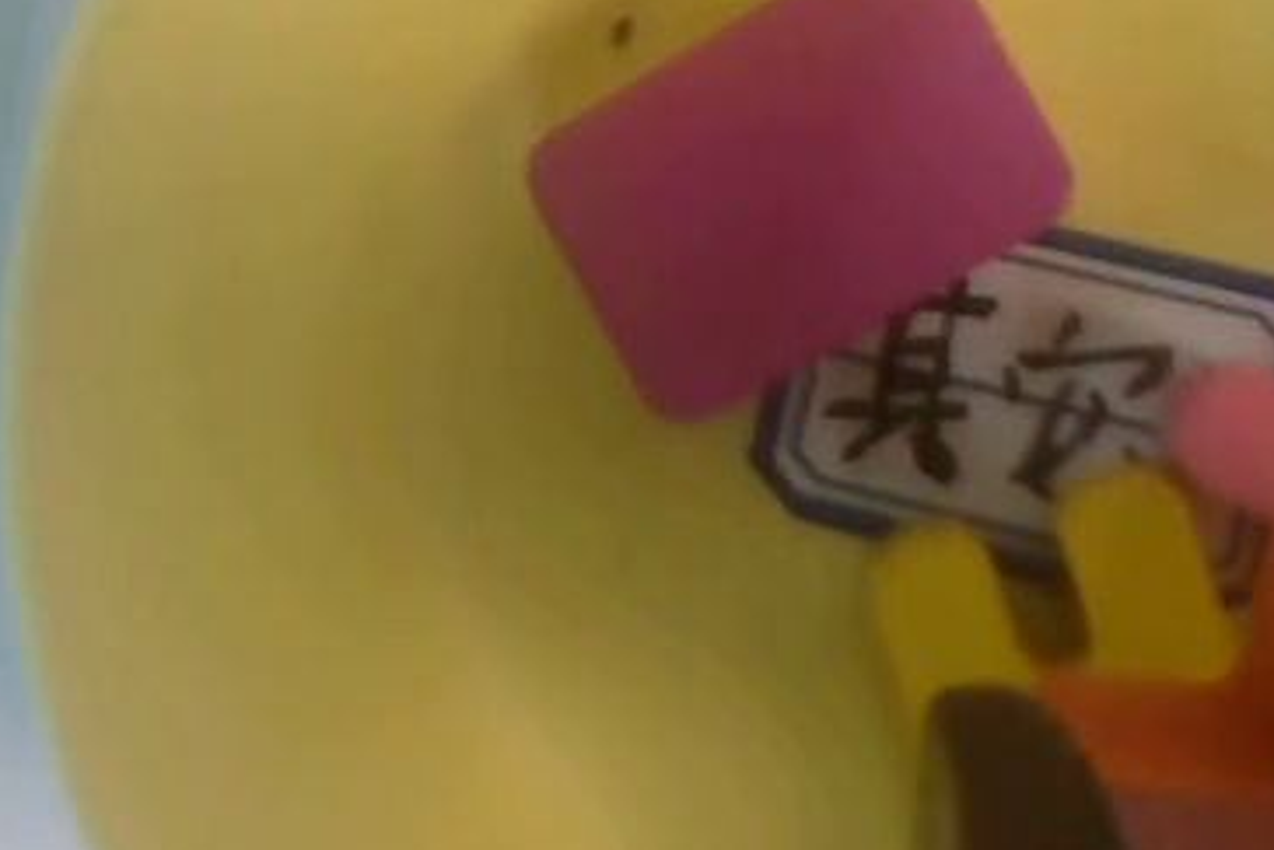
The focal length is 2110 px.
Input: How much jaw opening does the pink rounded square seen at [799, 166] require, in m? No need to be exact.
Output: 0.02m.
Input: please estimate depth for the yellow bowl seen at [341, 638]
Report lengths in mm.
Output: 148mm.
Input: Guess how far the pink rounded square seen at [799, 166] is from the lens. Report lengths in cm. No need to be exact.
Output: 15cm.
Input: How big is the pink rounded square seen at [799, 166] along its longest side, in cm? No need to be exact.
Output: 3cm.
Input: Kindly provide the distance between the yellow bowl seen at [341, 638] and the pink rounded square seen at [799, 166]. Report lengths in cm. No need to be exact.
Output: 5cm.
